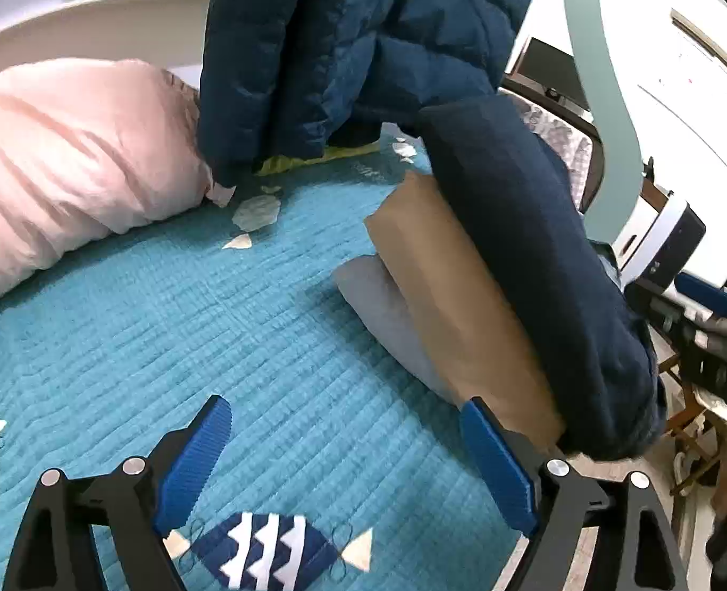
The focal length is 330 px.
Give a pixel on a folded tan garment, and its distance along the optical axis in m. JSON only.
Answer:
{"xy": [458, 309], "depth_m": 0.233}

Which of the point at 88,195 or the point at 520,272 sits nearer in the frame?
the point at 520,272

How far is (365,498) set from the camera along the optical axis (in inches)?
8.70

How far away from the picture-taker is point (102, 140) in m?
0.228

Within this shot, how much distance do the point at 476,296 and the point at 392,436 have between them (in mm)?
141

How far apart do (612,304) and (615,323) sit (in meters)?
0.016

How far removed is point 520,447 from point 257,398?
0.759 feet

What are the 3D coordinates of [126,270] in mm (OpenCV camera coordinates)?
(-277, -33, 310)

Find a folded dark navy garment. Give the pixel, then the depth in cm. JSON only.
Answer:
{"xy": [543, 267], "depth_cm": 18.7}

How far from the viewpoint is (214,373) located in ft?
0.867

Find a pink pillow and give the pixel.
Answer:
(43, 155)

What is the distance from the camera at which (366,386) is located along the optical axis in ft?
0.973

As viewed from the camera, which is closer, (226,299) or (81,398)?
(81,398)

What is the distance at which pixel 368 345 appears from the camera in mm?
333

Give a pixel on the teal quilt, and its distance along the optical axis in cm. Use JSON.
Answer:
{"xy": [186, 331], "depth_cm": 28.5}

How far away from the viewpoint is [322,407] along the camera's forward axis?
0.886 ft

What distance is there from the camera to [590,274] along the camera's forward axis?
0.197 m

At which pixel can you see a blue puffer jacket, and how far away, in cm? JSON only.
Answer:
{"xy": [346, 49], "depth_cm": 26.1}

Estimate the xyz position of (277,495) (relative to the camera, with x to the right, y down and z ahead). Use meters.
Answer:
(-0.063, 0.149, 0.205)

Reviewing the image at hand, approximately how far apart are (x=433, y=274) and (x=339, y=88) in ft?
0.748

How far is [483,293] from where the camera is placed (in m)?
0.224
